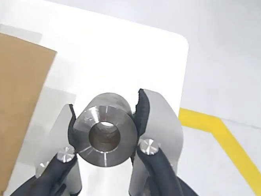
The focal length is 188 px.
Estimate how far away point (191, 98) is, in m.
1.061
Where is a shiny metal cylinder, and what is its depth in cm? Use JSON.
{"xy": [106, 138], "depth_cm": 10.2}
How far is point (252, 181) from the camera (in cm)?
93.3
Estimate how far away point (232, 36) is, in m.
1.222
